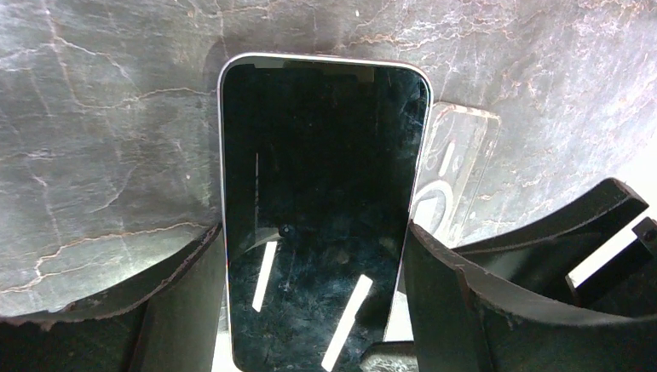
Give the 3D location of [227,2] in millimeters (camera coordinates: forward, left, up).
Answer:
(117, 32, 59)

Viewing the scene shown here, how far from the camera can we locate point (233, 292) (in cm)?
15.1

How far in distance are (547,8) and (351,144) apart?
0.195 m

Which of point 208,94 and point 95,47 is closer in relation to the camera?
point 95,47

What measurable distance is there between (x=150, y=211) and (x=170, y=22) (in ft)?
0.210

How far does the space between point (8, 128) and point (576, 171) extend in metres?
0.478

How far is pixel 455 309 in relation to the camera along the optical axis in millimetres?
85

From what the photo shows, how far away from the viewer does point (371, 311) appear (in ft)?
0.519

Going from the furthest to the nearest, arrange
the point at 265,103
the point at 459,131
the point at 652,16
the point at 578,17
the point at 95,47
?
1. the point at 652,16
2. the point at 578,17
3. the point at 459,131
4. the point at 265,103
5. the point at 95,47

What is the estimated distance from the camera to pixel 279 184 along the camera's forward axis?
133mm

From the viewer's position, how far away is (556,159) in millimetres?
357

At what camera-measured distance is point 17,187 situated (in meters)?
0.102

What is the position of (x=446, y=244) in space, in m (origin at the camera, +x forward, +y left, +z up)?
(0.287, -0.092, -0.046)

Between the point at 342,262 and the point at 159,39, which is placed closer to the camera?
the point at 159,39

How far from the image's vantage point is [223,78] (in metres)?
0.117

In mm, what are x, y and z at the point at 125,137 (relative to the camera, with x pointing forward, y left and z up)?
(114, 64, 15)

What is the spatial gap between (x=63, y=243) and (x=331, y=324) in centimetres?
10.6

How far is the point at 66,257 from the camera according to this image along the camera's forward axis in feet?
0.388

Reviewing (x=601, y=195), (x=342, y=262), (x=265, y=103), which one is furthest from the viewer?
(x=601, y=195)

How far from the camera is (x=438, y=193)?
9.69 inches

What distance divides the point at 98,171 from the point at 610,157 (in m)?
0.565

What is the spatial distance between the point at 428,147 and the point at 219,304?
147mm

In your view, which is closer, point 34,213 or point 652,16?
point 34,213
